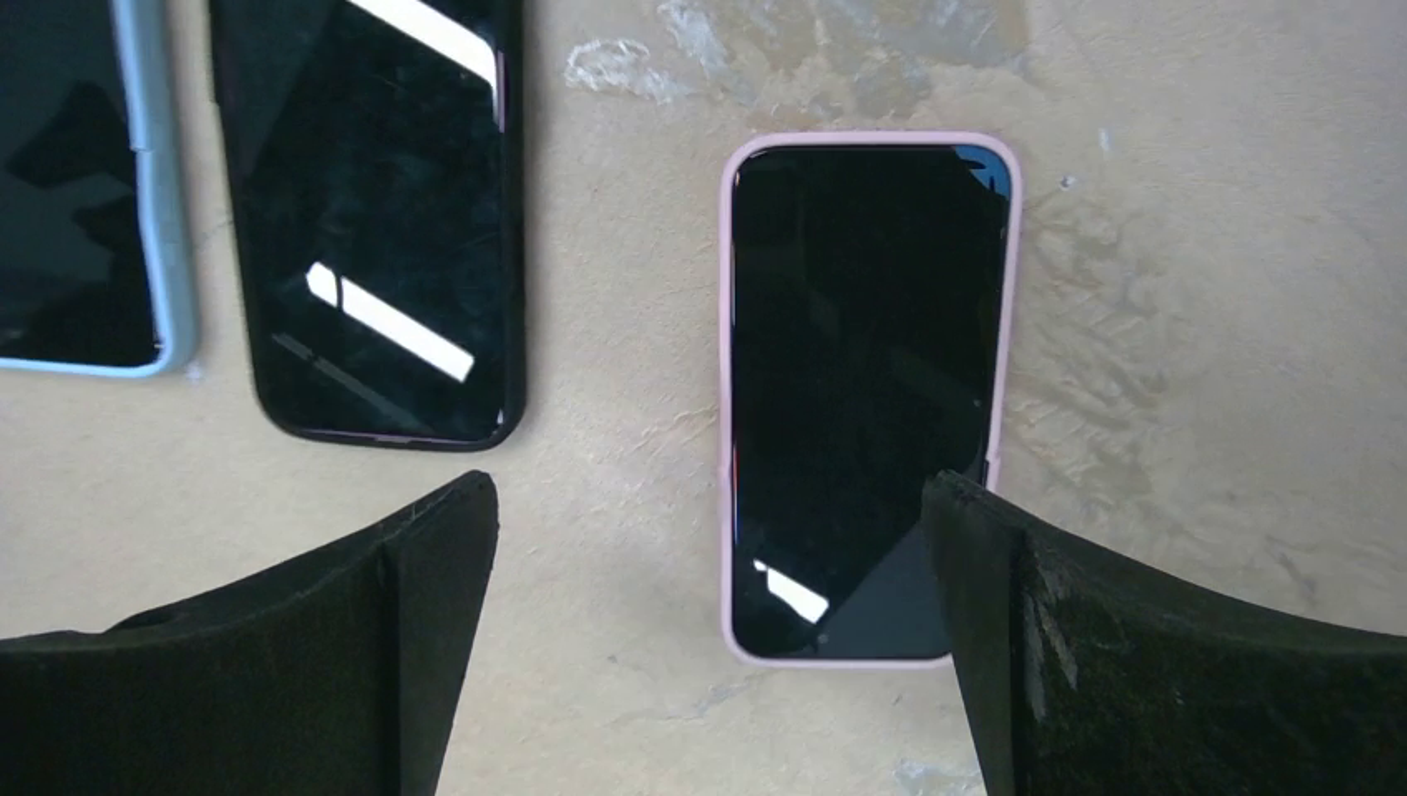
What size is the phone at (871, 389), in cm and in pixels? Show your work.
True size ~ 14.9 cm
Edges: (871, 131), (871, 665)
Size in pixels = 665 - 131 = 534 px
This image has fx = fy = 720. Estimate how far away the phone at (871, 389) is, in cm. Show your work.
Distance from the camera = focal length * true size / size in pixels = 720 * 14.9 / 534 = 20.1 cm
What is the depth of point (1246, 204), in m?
0.185
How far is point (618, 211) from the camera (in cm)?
19.2
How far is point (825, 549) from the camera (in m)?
0.204
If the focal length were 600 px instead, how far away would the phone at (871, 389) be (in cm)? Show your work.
Distance from the camera = focal length * true size / size in pixels = 600 * 14.9 / 534 = 16.7 cm
